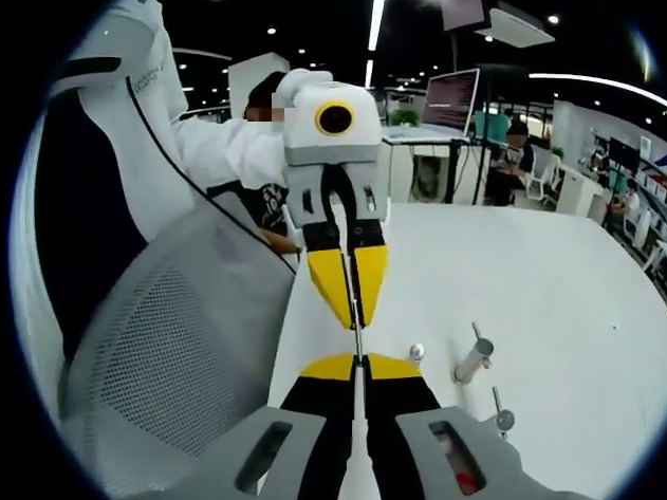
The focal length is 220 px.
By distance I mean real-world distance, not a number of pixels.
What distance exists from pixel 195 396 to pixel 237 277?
0.157m

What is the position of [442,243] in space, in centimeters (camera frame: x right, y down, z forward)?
(20.9, -1.3, 39.7)

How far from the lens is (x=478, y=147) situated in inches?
58.92

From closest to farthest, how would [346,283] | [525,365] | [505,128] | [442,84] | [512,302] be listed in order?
1. [346,283]
2. [525,365]
3. [512,302]
4. [442,84]
5. [505,128]

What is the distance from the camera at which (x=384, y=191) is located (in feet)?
0.533

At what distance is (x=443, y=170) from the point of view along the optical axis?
2144mm

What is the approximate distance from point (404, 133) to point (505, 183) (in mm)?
1826

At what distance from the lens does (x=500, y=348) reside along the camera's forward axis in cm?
20.0

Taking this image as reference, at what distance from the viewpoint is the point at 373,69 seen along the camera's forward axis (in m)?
3.739

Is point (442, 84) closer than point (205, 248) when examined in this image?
No

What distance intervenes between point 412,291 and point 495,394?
0.646ft

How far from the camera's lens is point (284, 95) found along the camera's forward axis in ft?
0.486

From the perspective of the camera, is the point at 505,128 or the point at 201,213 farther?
the point at 505,128

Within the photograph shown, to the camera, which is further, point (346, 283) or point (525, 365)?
point (525, 365)

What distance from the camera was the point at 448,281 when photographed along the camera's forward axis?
1.025 feet

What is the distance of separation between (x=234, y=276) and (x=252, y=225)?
83mm

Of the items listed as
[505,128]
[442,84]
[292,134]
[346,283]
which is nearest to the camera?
[346,283]

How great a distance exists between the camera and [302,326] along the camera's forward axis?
273 mm

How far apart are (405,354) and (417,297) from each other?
0.095 metres

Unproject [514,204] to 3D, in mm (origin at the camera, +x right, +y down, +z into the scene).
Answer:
(1858, -492, 1742)

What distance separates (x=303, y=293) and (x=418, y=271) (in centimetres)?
18.1

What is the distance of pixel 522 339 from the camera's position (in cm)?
19.9

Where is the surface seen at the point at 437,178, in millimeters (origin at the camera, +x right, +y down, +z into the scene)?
(1148, -817, 2241)
